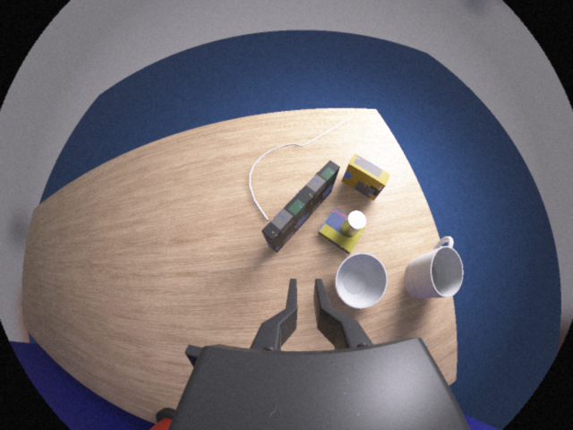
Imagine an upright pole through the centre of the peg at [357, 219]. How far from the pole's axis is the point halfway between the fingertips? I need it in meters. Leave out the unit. 0.131
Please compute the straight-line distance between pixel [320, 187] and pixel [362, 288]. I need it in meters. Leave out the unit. 0.177
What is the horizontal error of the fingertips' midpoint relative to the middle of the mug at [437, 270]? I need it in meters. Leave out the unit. 0.233
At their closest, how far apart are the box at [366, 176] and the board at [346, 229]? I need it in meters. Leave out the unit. 0.061
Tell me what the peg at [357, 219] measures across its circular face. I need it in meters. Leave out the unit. 0.028
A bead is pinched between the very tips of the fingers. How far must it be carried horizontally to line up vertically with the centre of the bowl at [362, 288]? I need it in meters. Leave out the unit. 0.096
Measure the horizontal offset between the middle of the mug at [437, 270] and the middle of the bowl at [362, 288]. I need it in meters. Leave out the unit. 0.137
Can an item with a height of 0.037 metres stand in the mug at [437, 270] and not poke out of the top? Yes.
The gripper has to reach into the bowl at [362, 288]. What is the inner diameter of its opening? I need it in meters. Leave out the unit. 0.080
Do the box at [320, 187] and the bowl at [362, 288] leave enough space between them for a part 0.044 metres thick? Yes.
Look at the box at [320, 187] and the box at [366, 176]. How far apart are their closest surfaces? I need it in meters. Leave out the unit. 0.034
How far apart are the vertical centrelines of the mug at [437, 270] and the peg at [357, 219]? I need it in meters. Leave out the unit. 0.173
